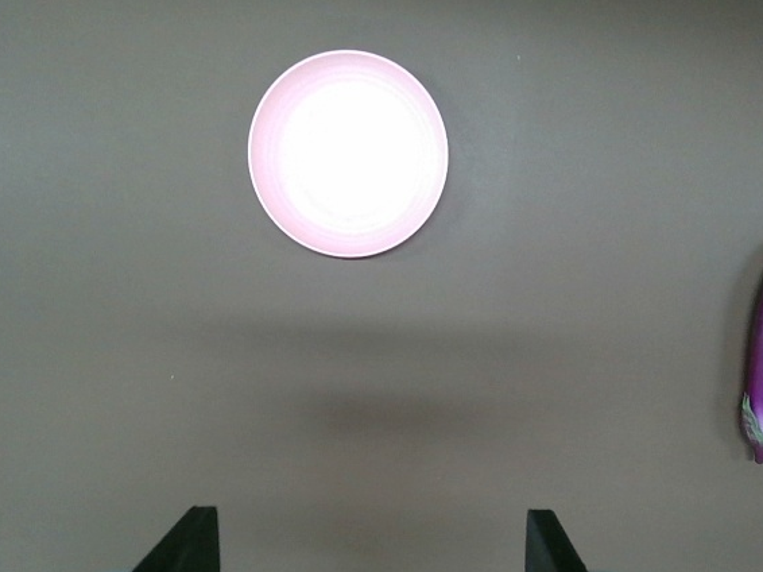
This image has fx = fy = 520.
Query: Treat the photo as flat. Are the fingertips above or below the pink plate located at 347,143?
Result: Below
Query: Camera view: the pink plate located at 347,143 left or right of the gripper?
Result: Left
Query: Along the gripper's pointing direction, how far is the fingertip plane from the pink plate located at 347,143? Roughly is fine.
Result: 381 mm
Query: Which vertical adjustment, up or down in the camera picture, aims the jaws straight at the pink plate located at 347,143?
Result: Up
